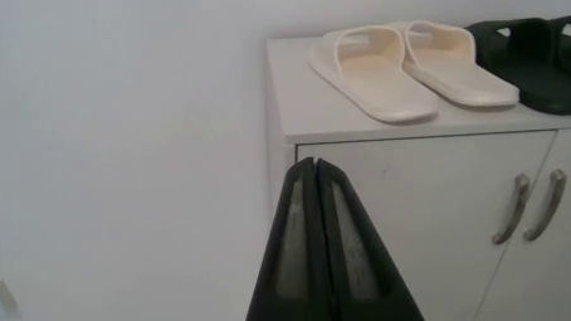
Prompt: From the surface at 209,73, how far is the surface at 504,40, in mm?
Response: 327 millimeters

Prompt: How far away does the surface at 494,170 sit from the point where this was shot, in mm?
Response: That's 337 millimeters.

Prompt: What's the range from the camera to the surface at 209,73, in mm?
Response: About 511 millimeters.

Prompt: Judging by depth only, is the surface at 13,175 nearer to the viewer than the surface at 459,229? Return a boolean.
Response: False

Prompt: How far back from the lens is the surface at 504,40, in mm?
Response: Roughly 412 millimeters.

